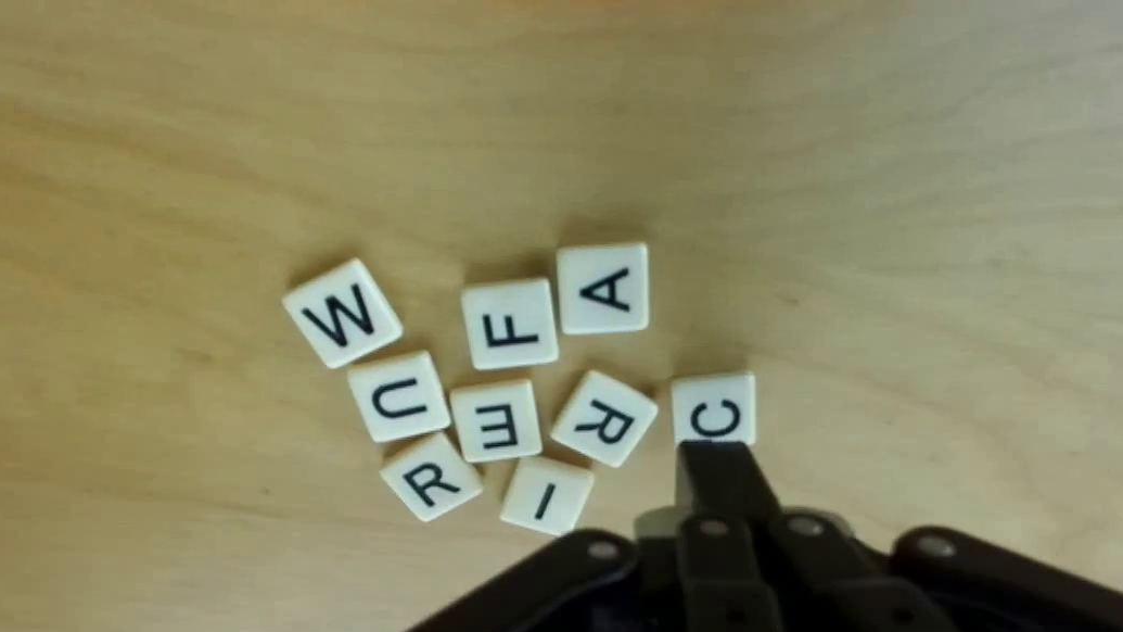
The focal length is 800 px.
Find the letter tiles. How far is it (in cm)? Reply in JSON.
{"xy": [495, 421], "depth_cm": 17.9}
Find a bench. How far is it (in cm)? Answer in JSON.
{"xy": [959, 325], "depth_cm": 17.7}
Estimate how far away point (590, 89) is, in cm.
15.1
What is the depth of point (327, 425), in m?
0.18
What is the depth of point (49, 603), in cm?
20.6
